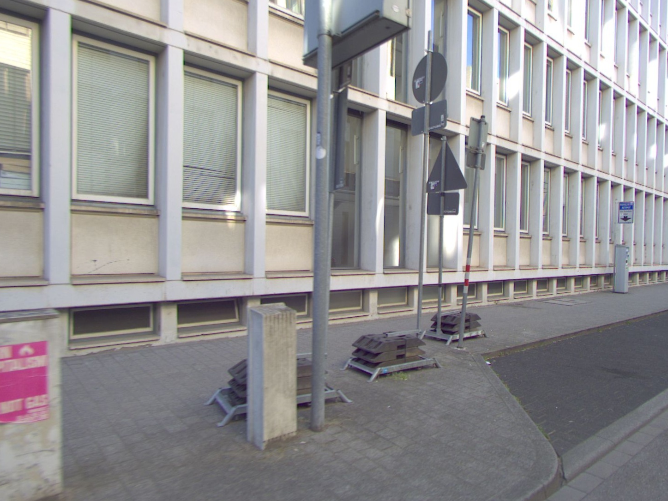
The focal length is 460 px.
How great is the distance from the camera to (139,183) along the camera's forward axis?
6236 millimetres

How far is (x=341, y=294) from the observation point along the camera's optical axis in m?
8.44

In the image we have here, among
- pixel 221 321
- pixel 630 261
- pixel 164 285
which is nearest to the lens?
pixel 164 285

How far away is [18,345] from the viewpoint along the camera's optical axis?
5377 millimetres

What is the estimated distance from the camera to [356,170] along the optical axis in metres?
9.03

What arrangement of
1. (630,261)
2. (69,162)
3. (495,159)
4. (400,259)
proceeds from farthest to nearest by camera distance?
(630,261) > (495,159) > (400,259) > (69,162)

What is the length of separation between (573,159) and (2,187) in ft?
46.6

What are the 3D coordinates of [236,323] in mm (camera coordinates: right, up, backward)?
(-1491, -1082, -7089)

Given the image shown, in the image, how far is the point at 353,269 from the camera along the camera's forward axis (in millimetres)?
8303

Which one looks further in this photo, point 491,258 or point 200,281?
point 491,258

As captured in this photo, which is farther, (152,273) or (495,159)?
(495,159)

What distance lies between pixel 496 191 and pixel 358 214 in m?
4.80

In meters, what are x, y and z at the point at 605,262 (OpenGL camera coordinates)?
(9.78, -0.40, -16.14)

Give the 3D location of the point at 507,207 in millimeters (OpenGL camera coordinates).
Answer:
(4626, 1106, -12044)

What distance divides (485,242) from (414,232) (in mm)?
2616

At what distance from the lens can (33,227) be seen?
5.42 metres

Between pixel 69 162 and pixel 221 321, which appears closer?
pixel 69 162

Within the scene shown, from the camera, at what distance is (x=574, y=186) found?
14499 millimetres

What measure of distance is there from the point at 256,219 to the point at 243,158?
3.14ft

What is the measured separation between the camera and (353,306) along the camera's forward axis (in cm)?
865

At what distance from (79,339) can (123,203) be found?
1.70 meters

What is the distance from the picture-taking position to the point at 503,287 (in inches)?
474

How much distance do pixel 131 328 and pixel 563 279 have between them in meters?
12.9
